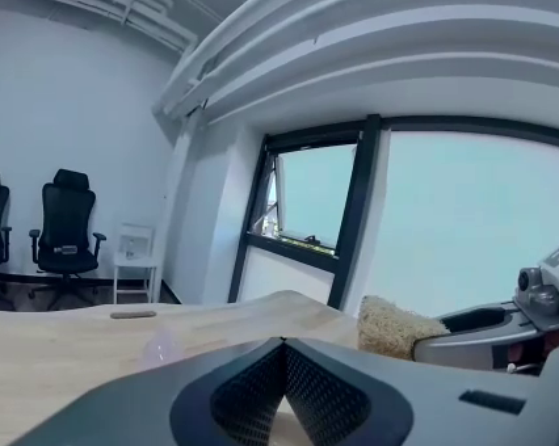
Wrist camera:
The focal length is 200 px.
**Question:** I'd like the distance from the camera to point (415,328). [m] Leave out the unit.
**Answer:** 0.13

**Question:** Is point (305,215) located more distant from the camera compared to point (176,156)?
**Answer:** no

**Question:** Tell me the distance between point (211,118) and point (151,325). [m] Leave out the unit.
**Answer:** 2.16

**Question:** Which one is more distant from the lens: point (374,290) or point (151,325)?
**Answer:** point (374,290)

**Question:** Can you tell how far point (211,118) is from the camera? [m] Leave out the unit.
**Answer:** 1.99

**Question:** Point (179,228) — depth? [m] Leave out the unit.
**Answer:** 2.04

